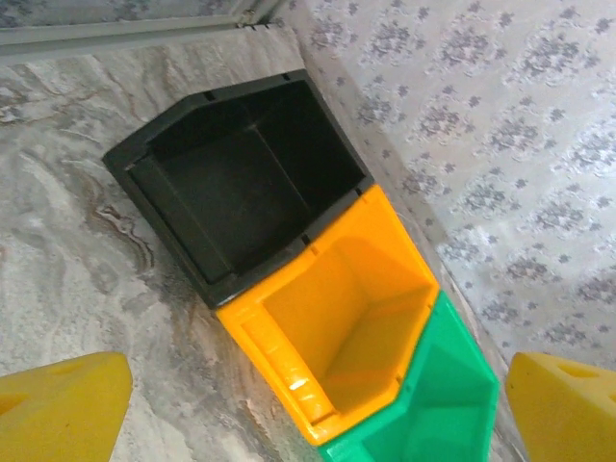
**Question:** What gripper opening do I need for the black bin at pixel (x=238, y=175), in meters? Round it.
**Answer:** 0.12 meters.

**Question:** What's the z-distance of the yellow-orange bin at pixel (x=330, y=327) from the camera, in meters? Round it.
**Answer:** 0.35 meters.

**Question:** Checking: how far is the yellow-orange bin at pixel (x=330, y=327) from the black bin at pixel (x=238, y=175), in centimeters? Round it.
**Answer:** 16 centimeters.

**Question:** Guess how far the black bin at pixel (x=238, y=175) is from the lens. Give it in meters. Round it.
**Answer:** 0.34 meters.

